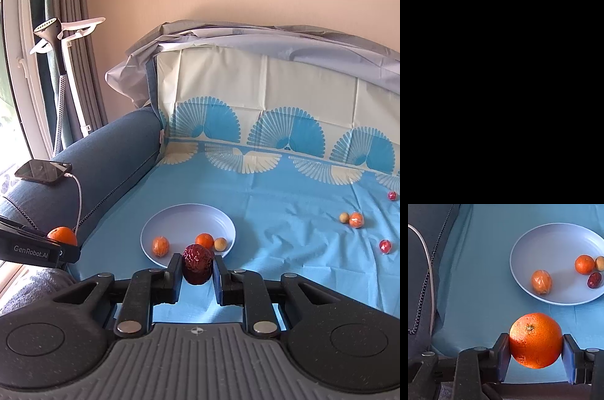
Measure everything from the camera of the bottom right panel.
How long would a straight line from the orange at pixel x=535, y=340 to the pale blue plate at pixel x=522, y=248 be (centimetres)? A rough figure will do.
Roughly 33 centimetres
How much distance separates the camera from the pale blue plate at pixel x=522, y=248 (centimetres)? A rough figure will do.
Roughly 45 centimetres
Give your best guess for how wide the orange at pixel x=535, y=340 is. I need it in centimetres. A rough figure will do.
Roughly 3 centimetres
